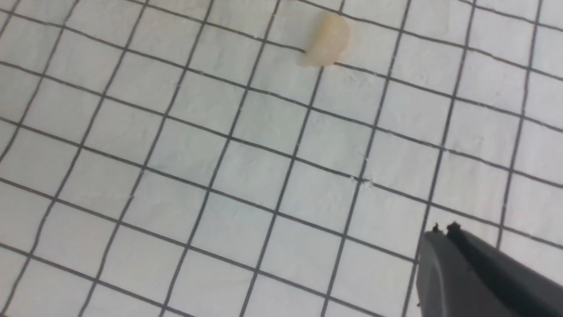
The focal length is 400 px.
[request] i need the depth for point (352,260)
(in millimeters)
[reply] That's 262 millimeters.
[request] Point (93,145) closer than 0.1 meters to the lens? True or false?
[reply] false
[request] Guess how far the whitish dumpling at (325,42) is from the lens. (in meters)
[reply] About 0.287 meters.
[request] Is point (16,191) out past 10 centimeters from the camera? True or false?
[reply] true
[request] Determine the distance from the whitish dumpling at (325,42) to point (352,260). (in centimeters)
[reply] roughly 15.4 centimeters
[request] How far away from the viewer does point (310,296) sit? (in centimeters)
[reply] Depth: 25.8 centimeters.
